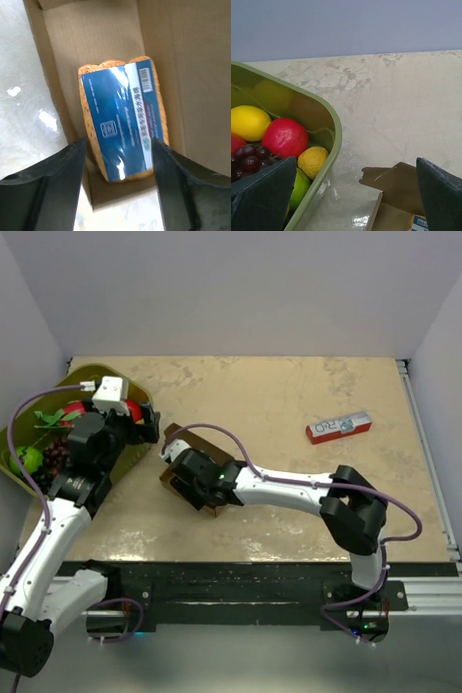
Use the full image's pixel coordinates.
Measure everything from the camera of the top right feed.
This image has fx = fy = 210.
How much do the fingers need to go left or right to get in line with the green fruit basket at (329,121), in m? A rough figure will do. left 0.05
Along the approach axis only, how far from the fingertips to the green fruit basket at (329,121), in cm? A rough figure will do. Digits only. 13
